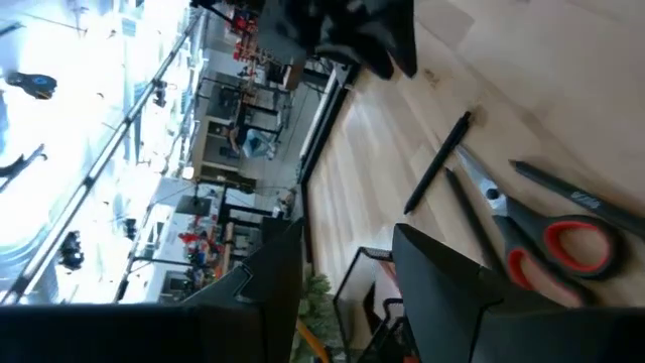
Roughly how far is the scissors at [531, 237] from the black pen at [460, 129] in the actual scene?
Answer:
The straight-line distance between the scissors at [531, 237] and the black pen at [460, 129] is 5.5 inches.
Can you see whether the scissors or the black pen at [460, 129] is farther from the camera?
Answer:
Out of the scissors and the black pen at [460, 129], the one further from the camera is the black pen.
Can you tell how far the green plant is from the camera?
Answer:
Relative to the camera, the green plant sits at a depth of 18.2 inches.
